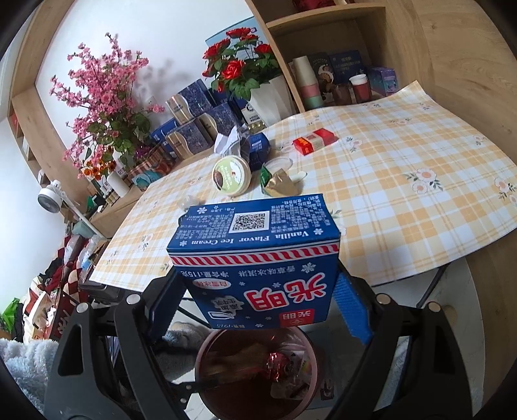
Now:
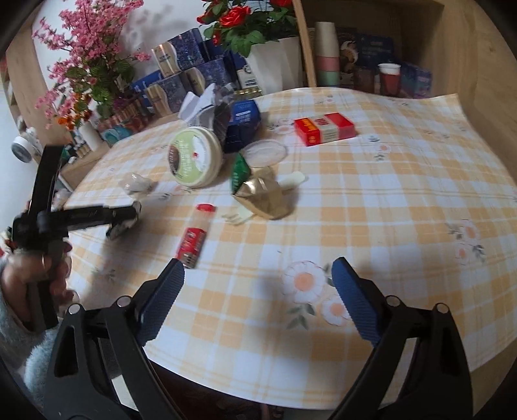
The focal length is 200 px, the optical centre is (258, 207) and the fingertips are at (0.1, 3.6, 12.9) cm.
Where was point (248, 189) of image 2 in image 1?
[272, 183]
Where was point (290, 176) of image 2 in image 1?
[297, 175]
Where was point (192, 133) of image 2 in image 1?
[228, 160]
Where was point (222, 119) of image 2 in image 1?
[244, 148]
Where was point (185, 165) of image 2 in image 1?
[227, 181]
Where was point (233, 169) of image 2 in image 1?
[260, 176]
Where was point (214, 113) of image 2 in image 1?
[240, 145]
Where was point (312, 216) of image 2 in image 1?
[313, 192]
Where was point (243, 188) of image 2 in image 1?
[269, 183]
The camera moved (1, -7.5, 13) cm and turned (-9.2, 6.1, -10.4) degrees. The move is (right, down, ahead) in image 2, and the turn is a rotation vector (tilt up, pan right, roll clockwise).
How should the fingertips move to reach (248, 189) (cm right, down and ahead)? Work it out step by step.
In image 1: (272, 183)
Lens distortion: small
Without the rotation = (272, 183) rotated by (9.2, -6.1, 10.4) degrees = (258, 151)
Parallax in y = 151 − 189 = -38 px
Pixels from centre = 151 − 207 = -56 px
Depth = (focal length × move down − pixels from centre × move ahead) ÷ parallax = (200 × (-7.5) − (-56) × 13) ÷ (-38) = (-1500 − (-728)) ÷ (-38) = -772 ÷ (-38) = 20.3 cm
Right of the camera = (x − centre x) × depth ÷ focal length = (248 − 258) × 20.3 ÷ 200 = -1.0 cm
Down from the camera = (y − centre y) × depth ÷ focal length = (189 − 207) × 20.3 ÷ 200 = -1.8 cm
Offset = (right, down, depth) − fingertips = (-1.0, -1.8, 20.3) − (0.1, 3.6, 12.9) = (-1.1, -5.4, 7.4) cm
Would the fingertips close on that exact spot? no
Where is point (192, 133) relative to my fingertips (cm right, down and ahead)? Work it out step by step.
In image 1: (228, 160)
Lens distortion: too large to triangulate
Estimated depth ≈ 24.5 cm
Right of the camera ≈ -8.9 cm
Down from the camera ≈ -9.9 cm
Offset = (right, down, depth) − fingertips = (-8.9, -9.9, 24.5) − (0.1, 3.6, 12.9) = (-9.0, -13.5, 11.6) cm
Would the fingertips close on that exact spot? no
